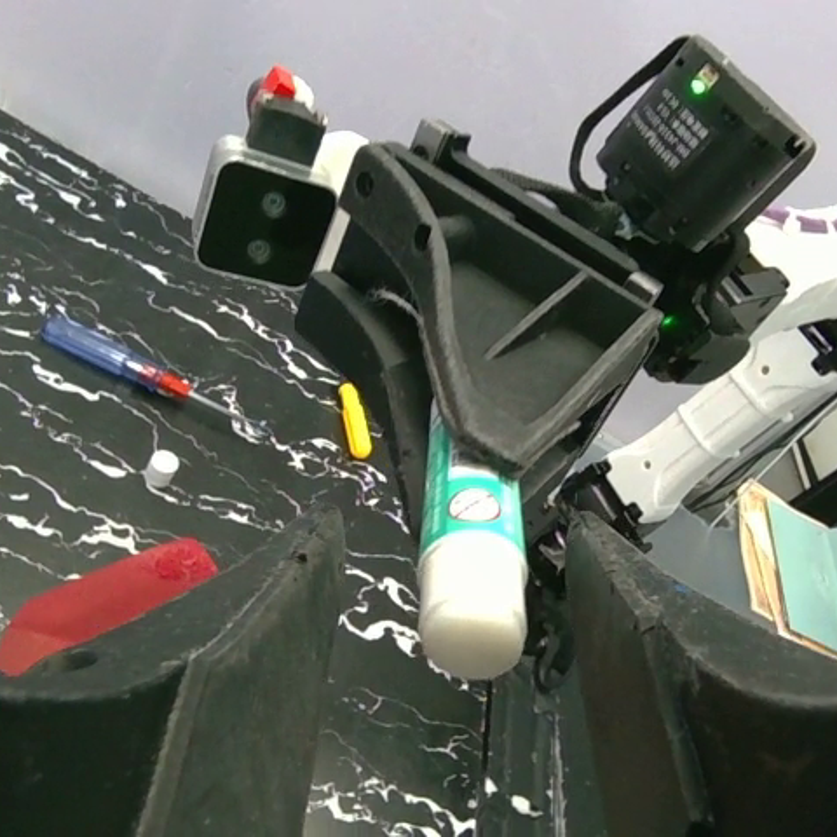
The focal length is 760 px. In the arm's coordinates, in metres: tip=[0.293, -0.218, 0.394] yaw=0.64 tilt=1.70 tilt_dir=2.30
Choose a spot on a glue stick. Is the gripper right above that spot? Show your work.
Glue stick: pixel (473, 553)
Going straight down, the gripper lands at: (450, 515)
Error right in the image ≈ -0.003 m
Error up in the image ≈ -0.021 m
Image right, in the arm's axes = (cos(yaw), sin(yaw)) = (cos(0.64), sin(0.64)) = (0.802, 0.597)
Image up, in the arm's axes = (-sin(yaw), cos(yaw)) = (-0.597, 0.802)
Move = error right * image right + error up * image up = -0.003 * (0.802, 0.597) + (-0.021) * (-0.597, 0.802) = (0.010, -0.019) m
Goal = tip + move = (0.293, -0.218) + (0.010, -0.019) = (0.303, -0.237) m
Distance to move = sqrt(0.010^2 + (-0.019)^2) = 0.021 m
Lined up (within 0.02 m)? 0.021 >= 0.02, so no
